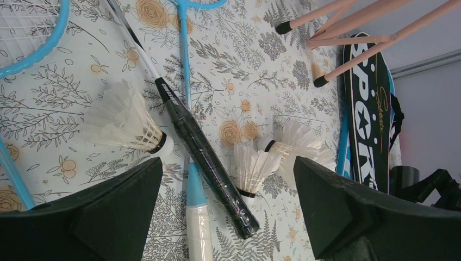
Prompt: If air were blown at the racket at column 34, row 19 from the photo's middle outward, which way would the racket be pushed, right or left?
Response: left

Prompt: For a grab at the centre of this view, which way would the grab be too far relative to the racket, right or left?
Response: right

